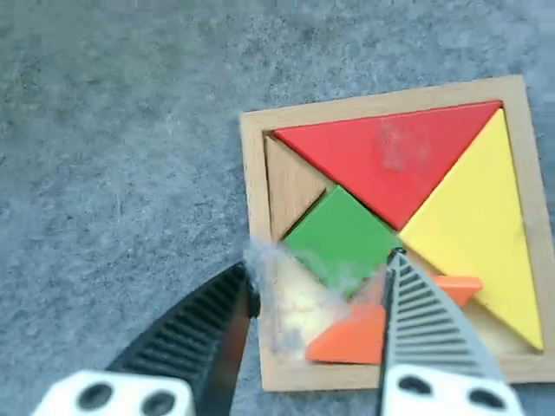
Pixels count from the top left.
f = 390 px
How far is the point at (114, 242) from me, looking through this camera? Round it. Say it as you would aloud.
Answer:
nineteen centimetres
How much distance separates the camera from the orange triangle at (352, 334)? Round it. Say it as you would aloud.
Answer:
sixteen centimetres
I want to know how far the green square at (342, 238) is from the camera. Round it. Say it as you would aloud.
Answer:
sixteen centimetres
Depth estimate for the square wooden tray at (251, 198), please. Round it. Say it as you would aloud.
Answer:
seventeen centimetres
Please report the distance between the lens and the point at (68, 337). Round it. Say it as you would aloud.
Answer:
eighteen centimetres
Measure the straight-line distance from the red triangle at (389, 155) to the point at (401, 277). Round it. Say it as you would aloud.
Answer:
seven centimetres
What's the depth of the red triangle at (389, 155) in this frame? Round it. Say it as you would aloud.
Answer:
sixteen centimetres
